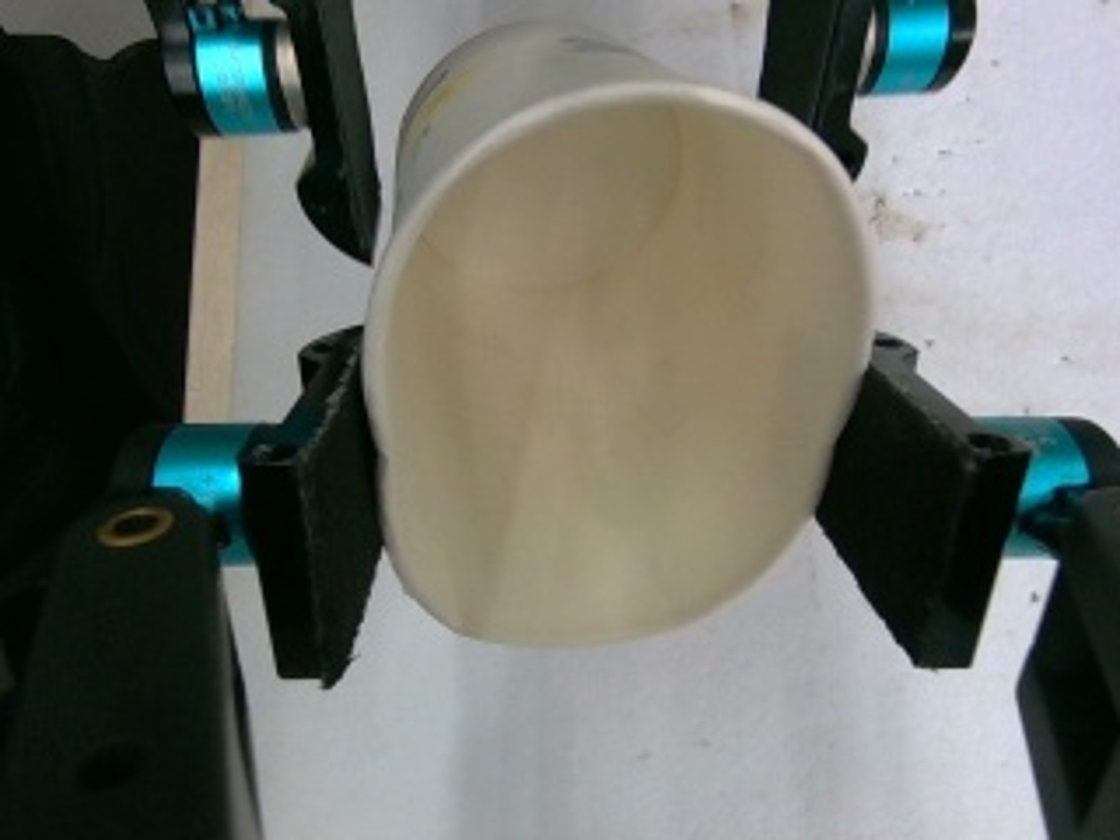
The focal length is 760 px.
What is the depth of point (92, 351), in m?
0.29
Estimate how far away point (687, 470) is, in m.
0.11
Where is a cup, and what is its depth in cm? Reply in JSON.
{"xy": [617, 337], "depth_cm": 13.5}
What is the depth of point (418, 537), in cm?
9.2
